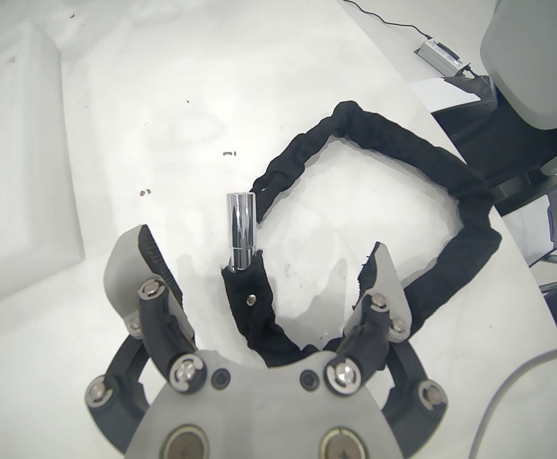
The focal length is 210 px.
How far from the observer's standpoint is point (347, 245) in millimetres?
158

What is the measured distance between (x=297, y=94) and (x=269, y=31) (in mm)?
108

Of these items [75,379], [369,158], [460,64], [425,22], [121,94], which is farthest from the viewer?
[425,22]

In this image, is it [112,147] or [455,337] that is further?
[112,147]

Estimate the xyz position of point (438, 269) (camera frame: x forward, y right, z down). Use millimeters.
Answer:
(144, 123, 26)

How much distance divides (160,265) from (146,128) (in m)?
0.165

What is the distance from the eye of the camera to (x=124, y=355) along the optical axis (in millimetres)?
75

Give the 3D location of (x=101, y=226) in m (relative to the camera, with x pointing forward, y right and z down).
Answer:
(0.165, -0.134, -0.005)

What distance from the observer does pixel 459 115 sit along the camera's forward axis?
537mm

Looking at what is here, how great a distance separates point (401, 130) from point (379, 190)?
49mm

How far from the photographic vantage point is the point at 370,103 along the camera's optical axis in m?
0.200

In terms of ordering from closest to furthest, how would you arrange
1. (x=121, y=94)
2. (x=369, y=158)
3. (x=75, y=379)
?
(x=75, y=379)
(x=369, y=158)
(x=121, y=94)

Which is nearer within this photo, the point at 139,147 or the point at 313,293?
the point at 313,293

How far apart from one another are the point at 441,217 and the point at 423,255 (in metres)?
0.039

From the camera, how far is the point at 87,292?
149 mm

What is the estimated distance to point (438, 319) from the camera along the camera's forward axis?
0.141 metres

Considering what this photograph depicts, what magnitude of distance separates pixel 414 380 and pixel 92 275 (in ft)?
0.663

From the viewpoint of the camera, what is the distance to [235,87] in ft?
0.682

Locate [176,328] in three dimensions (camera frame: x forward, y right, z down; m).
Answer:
(0.075, -0.033, 0.035)

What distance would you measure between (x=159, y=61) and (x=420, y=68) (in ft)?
4.827

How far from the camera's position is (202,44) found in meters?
0.229

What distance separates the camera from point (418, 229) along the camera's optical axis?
6.35 inches
